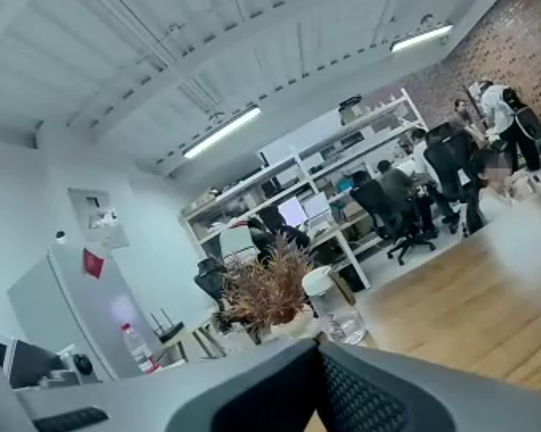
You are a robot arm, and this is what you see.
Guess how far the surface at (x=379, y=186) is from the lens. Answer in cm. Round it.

209 cm

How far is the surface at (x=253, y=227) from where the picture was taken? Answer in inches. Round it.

68 in

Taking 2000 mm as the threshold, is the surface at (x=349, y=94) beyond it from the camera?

yes

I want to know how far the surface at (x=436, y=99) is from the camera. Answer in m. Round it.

3.35 m

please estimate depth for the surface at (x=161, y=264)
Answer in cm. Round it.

250 cm

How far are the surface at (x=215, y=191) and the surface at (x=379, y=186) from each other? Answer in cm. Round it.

227 cm

